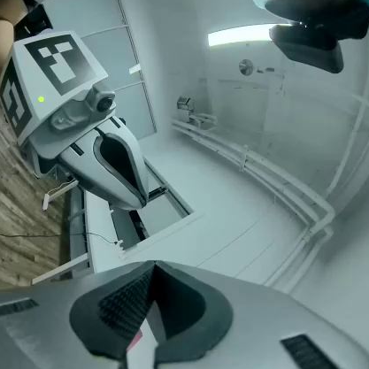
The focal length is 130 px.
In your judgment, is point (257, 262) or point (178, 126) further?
point (178, 126)

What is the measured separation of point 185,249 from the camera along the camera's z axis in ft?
4.310

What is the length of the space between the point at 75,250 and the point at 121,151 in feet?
6.344

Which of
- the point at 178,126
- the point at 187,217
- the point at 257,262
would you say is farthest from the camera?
the point at 178,126

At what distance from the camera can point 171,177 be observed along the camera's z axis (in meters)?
2.133

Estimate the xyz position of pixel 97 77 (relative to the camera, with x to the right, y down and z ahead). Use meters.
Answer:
(-0.081, -0.112, 0.096)

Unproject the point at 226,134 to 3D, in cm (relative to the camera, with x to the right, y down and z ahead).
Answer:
(82.3, -96.8, 254.4)

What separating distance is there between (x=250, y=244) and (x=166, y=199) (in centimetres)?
129.8

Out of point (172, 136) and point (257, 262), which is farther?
point (172, 136)

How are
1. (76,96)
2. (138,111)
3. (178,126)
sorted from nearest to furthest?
(76,96) → (138,111) → (178,126)

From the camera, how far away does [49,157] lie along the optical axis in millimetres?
76

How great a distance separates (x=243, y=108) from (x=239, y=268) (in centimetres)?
247.1

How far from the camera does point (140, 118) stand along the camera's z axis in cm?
260.6

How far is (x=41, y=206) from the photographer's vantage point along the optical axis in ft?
3.380

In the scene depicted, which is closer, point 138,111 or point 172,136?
point 138,111

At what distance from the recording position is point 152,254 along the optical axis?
126.7 cm

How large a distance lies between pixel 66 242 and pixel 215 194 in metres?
2.122

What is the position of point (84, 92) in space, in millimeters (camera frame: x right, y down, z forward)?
(-87, -88, 87)

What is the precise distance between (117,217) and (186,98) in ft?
9.369

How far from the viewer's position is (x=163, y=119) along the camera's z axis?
2.909m

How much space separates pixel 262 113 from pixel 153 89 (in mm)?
2122

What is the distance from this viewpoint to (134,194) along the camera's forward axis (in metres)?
0.145

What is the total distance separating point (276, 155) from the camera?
203.9 centimetres
